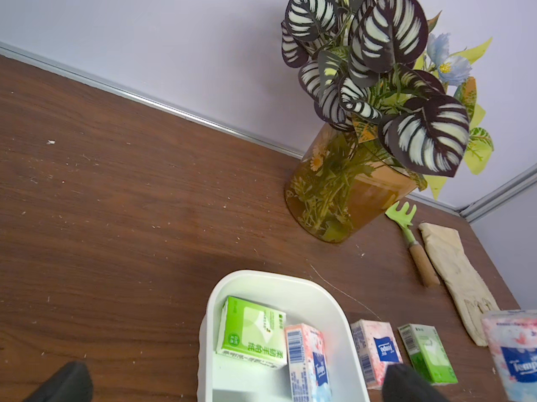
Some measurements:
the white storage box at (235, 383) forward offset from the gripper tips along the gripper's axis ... 12.5 cm
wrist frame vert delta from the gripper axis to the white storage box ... down by 19.9 cm
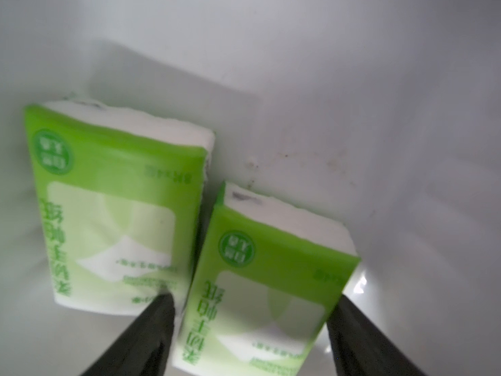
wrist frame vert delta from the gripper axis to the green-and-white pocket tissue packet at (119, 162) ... up by 6.0 cm
